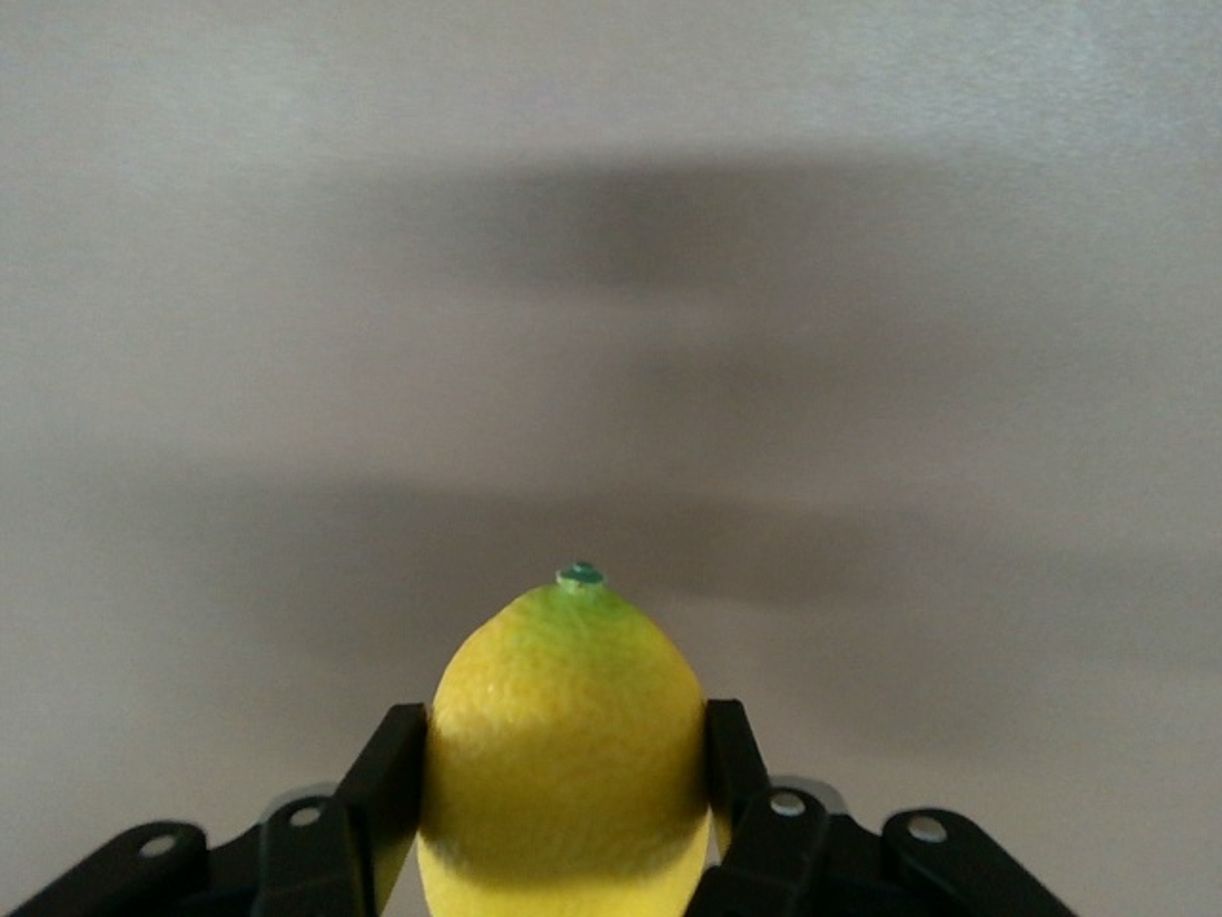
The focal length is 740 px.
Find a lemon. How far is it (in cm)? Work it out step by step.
Pixel: (566, 807)
Endpoints: (428, 740), (701, 740)
Apparent span = 701 − 428 = 273 px
Real span ≈ 5.2 cm
Distance = focal length × real span ÷ apparent span = 740 × 5.2 ÷ 273 = 14.1 cm
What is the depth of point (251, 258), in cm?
23.1
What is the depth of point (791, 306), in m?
0.190
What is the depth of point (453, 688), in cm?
14.5
